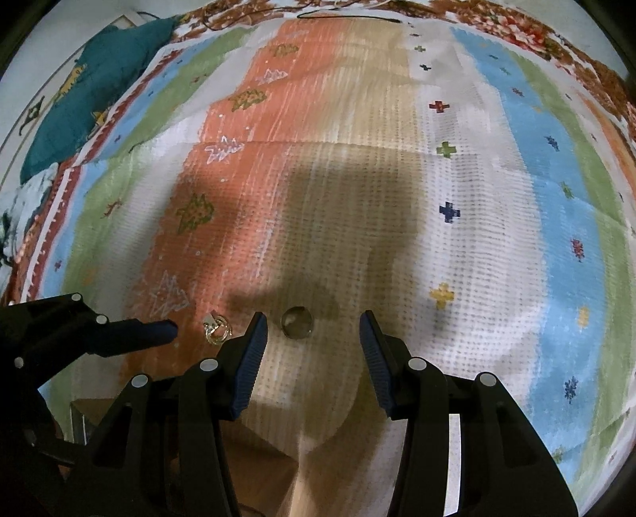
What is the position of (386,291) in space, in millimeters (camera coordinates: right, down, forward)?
(41, 18, 139)

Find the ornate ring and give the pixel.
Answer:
[216, 327]

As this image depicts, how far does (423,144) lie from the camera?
0.545 feet

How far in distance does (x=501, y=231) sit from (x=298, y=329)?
152mm

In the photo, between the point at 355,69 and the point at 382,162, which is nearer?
the point at 382,162

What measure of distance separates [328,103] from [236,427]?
0.270m

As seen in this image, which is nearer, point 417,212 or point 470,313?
point 470,313

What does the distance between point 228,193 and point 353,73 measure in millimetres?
190

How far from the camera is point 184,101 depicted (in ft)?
0.806

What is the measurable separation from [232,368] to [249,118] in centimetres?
22.0

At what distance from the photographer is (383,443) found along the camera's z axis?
10.7cm

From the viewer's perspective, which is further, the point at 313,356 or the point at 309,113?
the point at 309,113

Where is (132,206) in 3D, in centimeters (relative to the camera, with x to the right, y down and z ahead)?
(-19.1, -5.6, 19.5)

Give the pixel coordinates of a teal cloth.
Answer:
(92, 92)

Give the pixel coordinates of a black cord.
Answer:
(350, 15)

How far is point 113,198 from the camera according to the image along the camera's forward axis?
0.207 m

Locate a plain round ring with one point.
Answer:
(296, 322)

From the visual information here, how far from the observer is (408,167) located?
16.1 centimetres

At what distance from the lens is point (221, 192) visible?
179 millimetres

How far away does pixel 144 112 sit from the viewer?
270 millimetres

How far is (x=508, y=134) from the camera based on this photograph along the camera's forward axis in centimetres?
15.5
